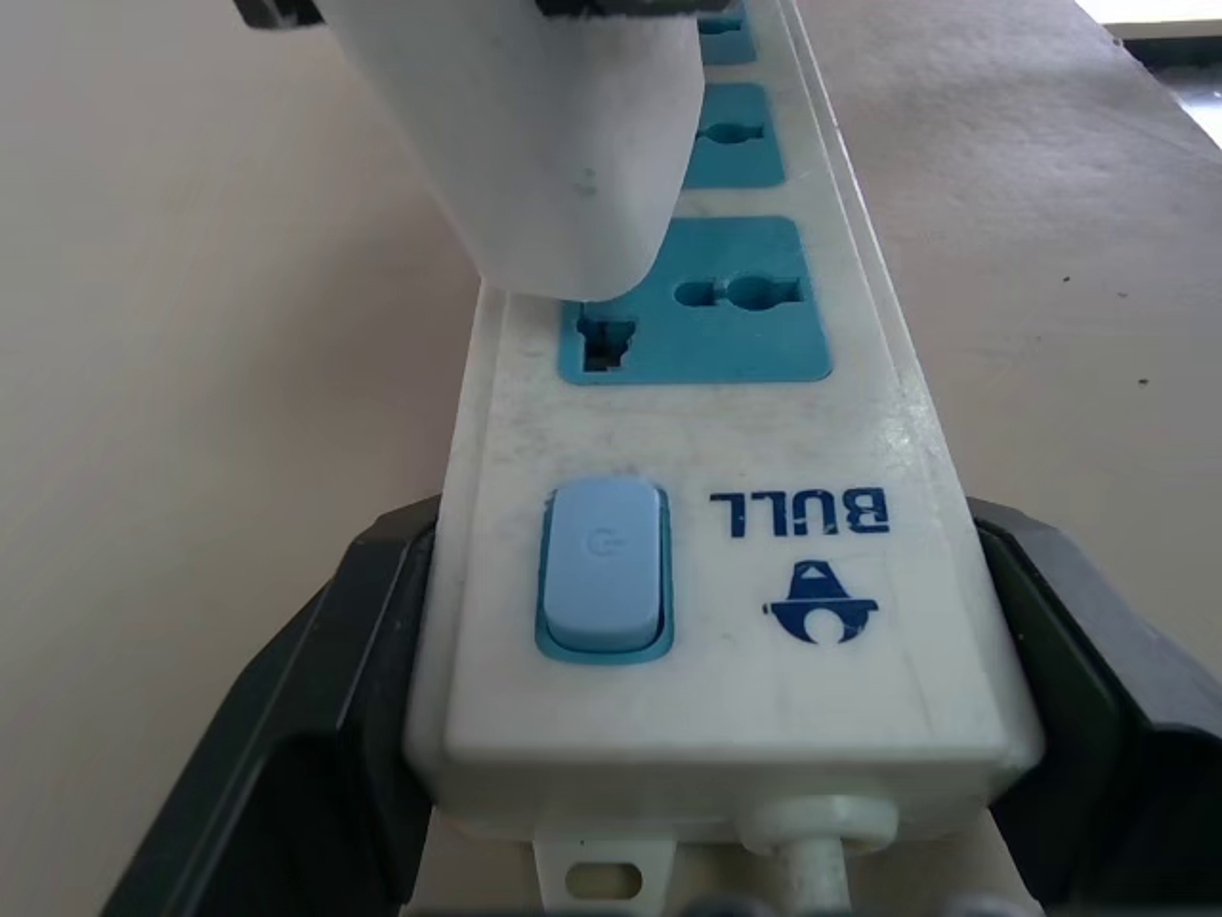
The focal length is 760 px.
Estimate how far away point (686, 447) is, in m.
0.082
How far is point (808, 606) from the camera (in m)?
0.070
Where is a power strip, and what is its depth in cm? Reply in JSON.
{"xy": [881, 715], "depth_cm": 6.4}
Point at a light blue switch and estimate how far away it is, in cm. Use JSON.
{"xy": [604, 543], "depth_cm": 7.3}
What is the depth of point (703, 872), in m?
0.089
